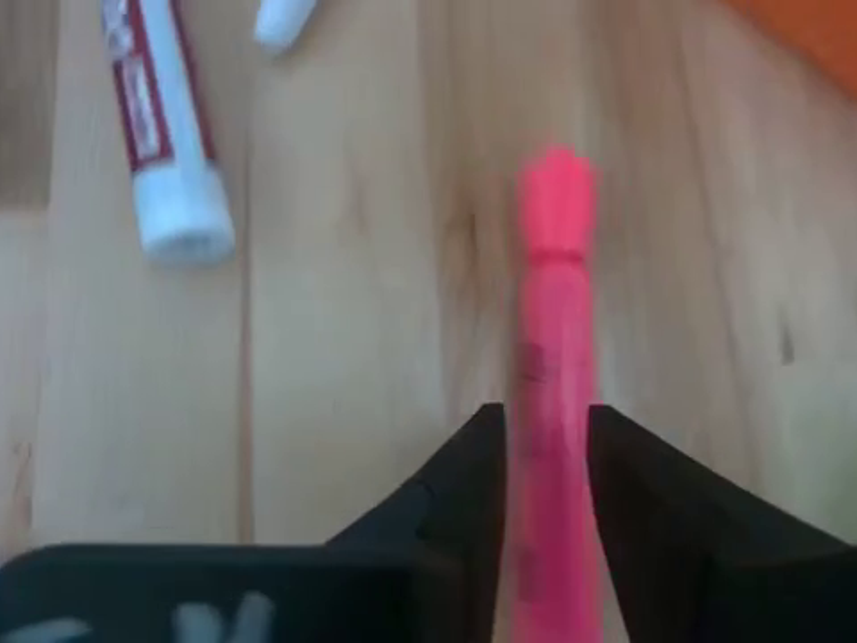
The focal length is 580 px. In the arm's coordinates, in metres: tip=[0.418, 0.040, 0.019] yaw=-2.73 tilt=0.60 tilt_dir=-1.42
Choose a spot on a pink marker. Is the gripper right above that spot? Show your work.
Pink marker: pixel (552, 429)
Spot straight below the gripper: (521, 427)
Offset right in the image ≈ 0.006 m
Offset up in the image ≈ -0.001 m
Image right, in the arm's axes = (cos(yaw), sin(yaw)) = (cos(-2.73), sin(-2.73)) = (-0.916, -0.400)
Image up, in the arm's axes = (-sin(yaw), cos(yaw)) = (0.400, -0.916)
Move = offset right * image right + offset up * image up = 0.006 * (-0.916, -0.400) + (-0.001) * (0.400, -0.916) = (-0.006, -0.001) m
Goal = tip + move = (0.418, 0.040) + (-0.006, -0.001) = (0.412, 0.039) m
Distance to move = sqrt((-0.006)^2 + (-0.001)^2) = 0.006 m
Lined up (within 0.02 m)? 0.006 < 0.02, so yes
